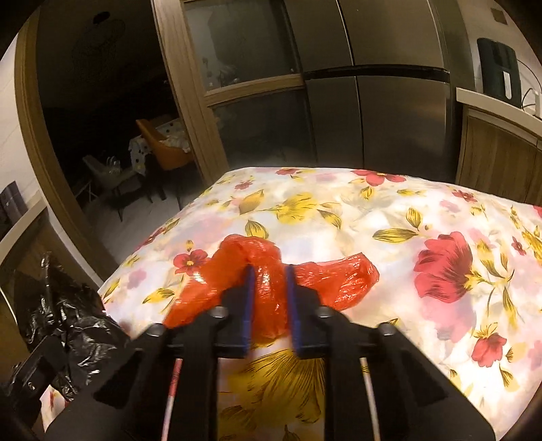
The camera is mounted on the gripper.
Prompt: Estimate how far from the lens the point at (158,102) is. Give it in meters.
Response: 2.352 m

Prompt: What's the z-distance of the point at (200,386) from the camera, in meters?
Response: 0.041 m

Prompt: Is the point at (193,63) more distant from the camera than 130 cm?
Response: nope

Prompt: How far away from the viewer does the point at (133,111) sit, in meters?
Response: 2.283 m

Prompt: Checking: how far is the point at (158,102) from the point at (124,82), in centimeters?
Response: 72.2 cm

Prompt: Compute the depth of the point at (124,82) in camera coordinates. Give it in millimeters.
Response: 2001 mm

